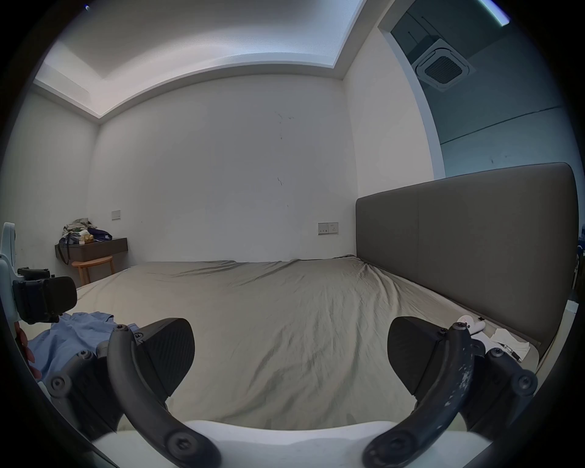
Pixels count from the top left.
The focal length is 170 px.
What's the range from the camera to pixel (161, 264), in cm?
122.4 centimetres.

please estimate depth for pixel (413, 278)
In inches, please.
28.7 inches.

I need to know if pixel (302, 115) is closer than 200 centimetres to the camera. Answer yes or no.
Yes.

